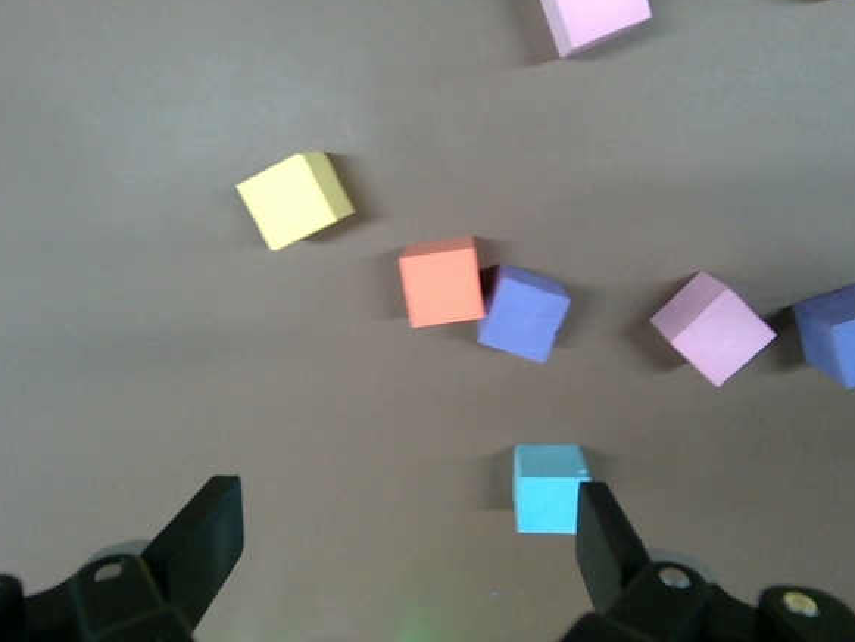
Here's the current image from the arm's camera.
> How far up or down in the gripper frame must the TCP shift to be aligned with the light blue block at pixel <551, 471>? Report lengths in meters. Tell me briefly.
The gripper should go 0.130 meters down.
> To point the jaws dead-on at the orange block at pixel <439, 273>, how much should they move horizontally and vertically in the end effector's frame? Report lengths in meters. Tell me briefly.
The gripper should go 0.004 meters right and 0.053 meters up.
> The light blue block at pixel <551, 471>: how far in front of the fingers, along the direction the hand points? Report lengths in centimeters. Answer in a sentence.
Ignoring sideways offset, the light blue block at pixel <551, 471> is ahead of the fingertips along the gripper's pointing direction by 34.6 centimeters.
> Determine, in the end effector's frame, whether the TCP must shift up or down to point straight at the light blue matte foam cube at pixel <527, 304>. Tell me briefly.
The gripper should go up.
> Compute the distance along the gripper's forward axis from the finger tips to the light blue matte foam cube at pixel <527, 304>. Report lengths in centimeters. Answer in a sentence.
The along-axis distance from the fingertips to the light blue matte foam cube at pixel <527, 304> works out to 30.9 centimeters.
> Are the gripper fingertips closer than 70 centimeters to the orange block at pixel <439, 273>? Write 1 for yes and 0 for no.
1
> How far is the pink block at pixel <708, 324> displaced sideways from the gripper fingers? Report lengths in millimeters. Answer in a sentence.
I need to move sideways to line up with the pink block at pixel <708, 324>, and the move is 223 millimeters right.
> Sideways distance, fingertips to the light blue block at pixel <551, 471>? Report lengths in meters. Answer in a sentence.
The lateral offset of the light blue block at pixel <551, 471> from the gripper fingertips is 0.106 meters right.
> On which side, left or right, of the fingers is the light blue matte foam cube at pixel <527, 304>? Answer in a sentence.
Measured against the claw, the light blue matte foam cube at pixel <527, 304> lies right.
